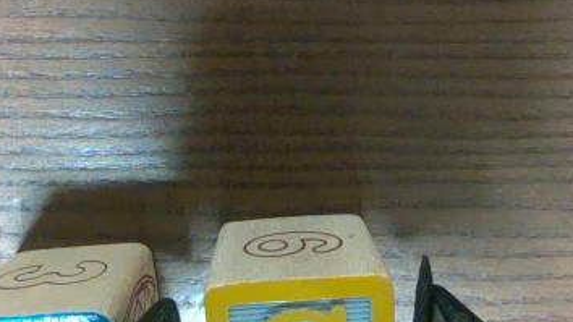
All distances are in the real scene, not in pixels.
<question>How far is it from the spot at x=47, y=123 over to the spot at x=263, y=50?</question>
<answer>About 1.8 inches</answer>
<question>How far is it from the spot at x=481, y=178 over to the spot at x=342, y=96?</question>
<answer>About 1.4 inches</answer>
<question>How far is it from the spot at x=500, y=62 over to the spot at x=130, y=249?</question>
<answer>About 3.3 inches</answer>
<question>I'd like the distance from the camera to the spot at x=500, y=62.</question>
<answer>About 4.2 inches</answer>
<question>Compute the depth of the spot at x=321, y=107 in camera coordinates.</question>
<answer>About 4.2 inches</answer>
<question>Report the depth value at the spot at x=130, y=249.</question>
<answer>About 4.2 inches</answer>
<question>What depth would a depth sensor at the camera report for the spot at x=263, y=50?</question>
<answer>About 4.1 inches</answer>
